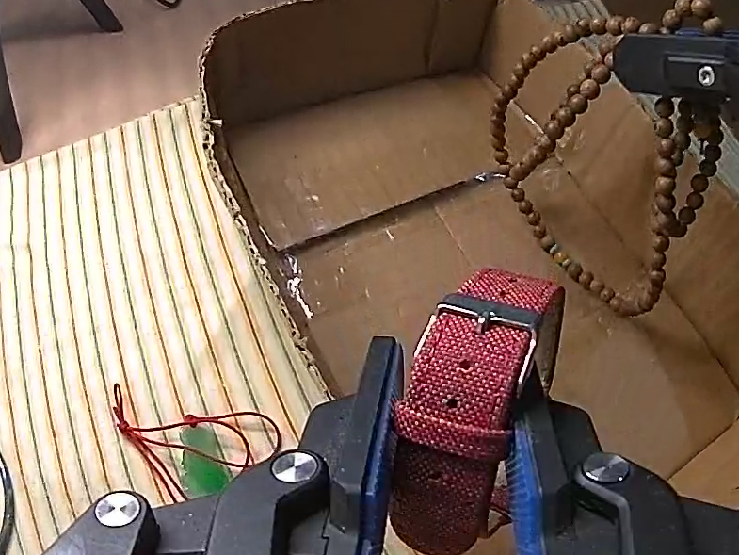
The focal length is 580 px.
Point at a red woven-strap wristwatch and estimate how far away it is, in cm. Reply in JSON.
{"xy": [482, 339], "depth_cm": 10.2}
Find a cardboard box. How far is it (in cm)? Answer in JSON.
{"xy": [346, 109], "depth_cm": 29.4}
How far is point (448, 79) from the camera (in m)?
0.322
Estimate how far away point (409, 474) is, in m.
0.101
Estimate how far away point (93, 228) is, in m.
0.231
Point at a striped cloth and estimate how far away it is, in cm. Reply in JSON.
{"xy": [101, 263], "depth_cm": 22.1}
